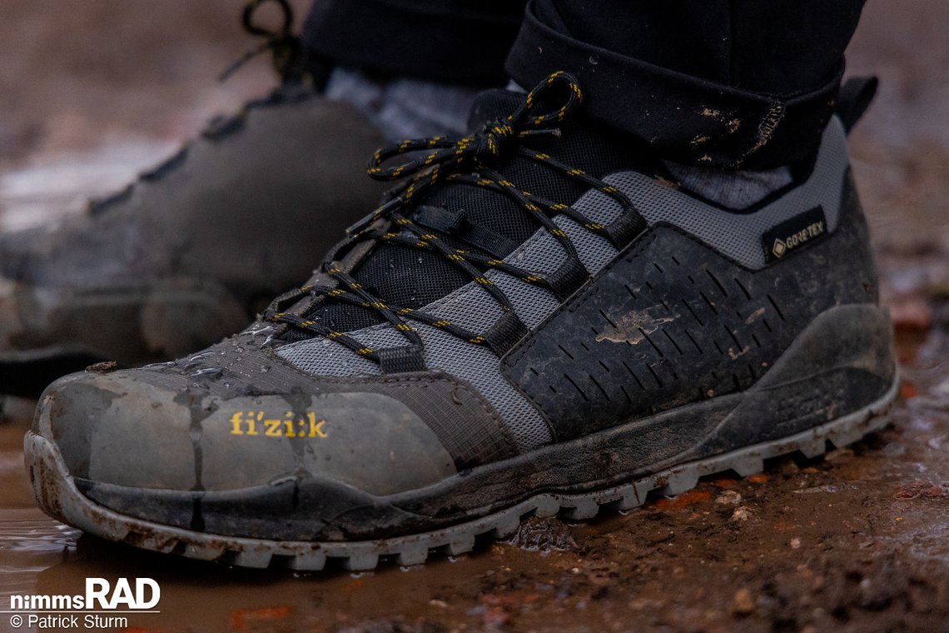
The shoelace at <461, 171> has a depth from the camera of 52.2 cm.
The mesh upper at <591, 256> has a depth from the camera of 50.3 cm.
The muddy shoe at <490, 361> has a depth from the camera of 49.3 cm.
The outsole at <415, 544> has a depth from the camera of 47.7 cm.
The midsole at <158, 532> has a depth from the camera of 45.9 cm.
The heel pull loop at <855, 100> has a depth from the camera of 57.3 cm.
